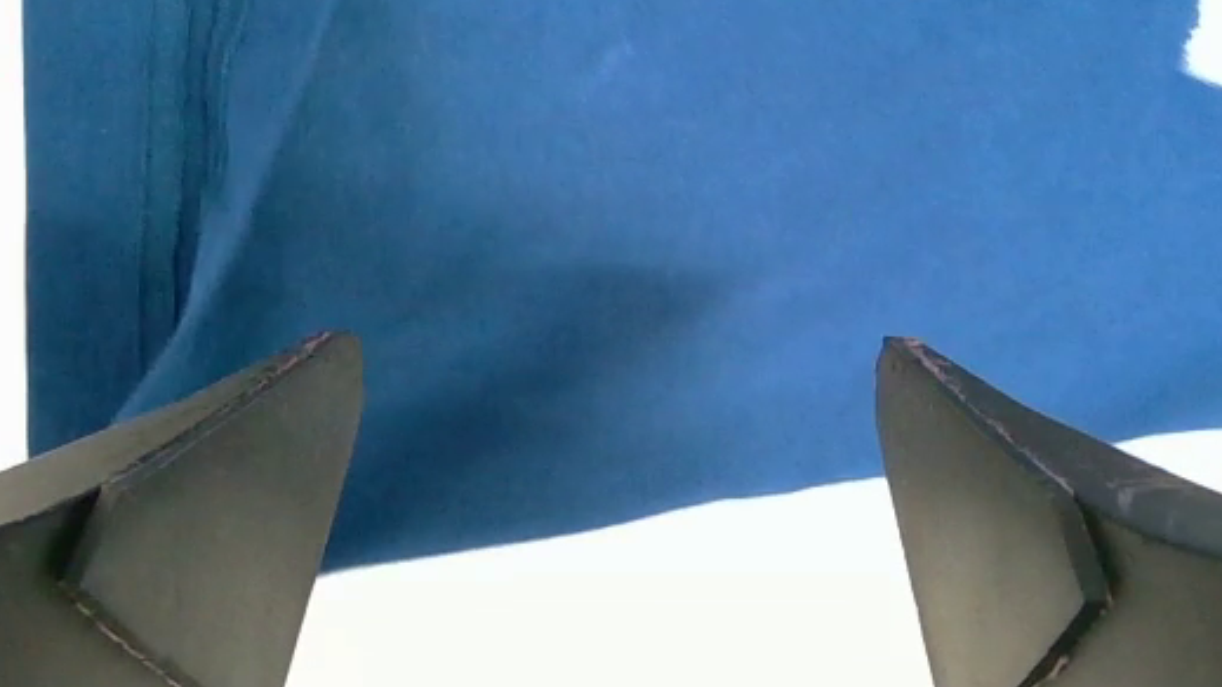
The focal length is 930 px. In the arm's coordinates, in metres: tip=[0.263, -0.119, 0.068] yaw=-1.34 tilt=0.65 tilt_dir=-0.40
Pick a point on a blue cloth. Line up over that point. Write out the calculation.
Blue cloth: at (625, 48)
Where the gripper would land: (528, 258)
Offset right in the picture ~ 0.021 m
Offset up in the picture ~ 0.041 m
Picture right, in the arm's axes = (cos(yaw), sin(yaw)) = (cos(-1.34), sin(-1.34)) = (0.229, -0.973)
Picture up, in the arm's axes = (-sin(yaw), cos(yaw)) = (0.973, 0.229)
Move = offset right * picture right + offset up * picture up = 0.021 * (0.229, -0.973) + 0.041 * (0.973, 0.229) = (0.045, -0.011) m
New position = tip + move = (0.263, -0.119) + (0.045, -0.011) = (0.308, -0.130) m
Length of the move = sqrt(0.045**2 + (-0.011)**2) = 0.046 m
Lined up before the move (within 0.02 m)? 0.046 >= 0.02, so no
